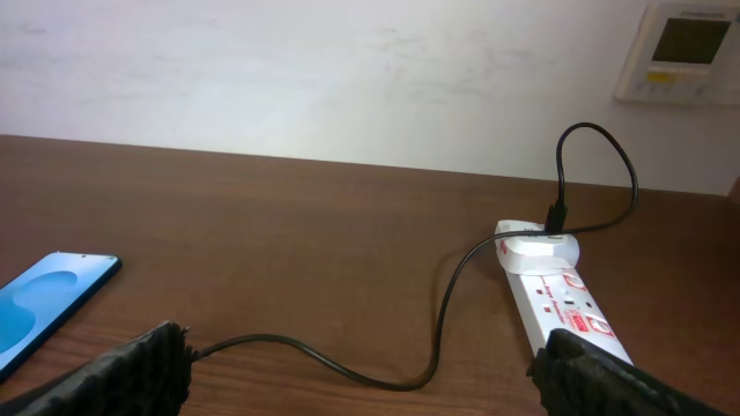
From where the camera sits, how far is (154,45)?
562 millimetres

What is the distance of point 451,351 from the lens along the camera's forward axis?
303 millimetres

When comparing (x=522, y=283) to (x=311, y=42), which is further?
(x=311, y=42)

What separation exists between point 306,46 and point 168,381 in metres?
0.54

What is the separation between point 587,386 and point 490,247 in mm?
375

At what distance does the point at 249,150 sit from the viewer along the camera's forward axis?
63.5 centimetres

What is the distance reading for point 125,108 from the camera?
611 mm

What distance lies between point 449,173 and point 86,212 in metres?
0.51

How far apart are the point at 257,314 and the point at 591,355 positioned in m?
0.29

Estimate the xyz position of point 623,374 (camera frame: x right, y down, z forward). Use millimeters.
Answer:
(47, 31, 67)

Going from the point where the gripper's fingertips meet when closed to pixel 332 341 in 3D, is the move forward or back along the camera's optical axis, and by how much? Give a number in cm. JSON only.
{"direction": "forward", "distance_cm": 21.0}

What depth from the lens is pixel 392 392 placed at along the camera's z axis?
26.9 centimetres

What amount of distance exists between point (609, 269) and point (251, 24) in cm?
56.6

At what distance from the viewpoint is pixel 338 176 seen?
581 millimetres

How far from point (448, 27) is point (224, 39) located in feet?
1.07

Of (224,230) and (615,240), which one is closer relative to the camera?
(224,230)

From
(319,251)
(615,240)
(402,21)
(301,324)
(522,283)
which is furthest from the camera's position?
(402,21)

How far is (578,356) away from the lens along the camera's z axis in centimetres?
7.9

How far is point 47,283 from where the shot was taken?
1.080ft

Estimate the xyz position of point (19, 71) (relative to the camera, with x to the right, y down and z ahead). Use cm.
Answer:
(-55.4, -21.7, 59.4)

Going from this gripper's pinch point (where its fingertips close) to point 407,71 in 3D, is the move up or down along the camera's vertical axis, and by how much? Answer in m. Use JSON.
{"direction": "up", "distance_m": 0.237}

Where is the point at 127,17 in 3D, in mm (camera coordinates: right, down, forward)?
(-351, -278, 545)

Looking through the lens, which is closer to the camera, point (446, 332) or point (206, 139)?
point (446, 332)

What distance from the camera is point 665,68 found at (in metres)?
0.54

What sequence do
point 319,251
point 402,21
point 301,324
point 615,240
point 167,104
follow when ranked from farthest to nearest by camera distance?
point 167,104 → point 402,21 → point 615,240 → point 319,251 → point 301,324

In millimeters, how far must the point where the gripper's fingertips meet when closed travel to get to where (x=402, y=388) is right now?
203

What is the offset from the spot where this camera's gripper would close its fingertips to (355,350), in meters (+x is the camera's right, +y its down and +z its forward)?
(-0.009, 0.080, 0.203)
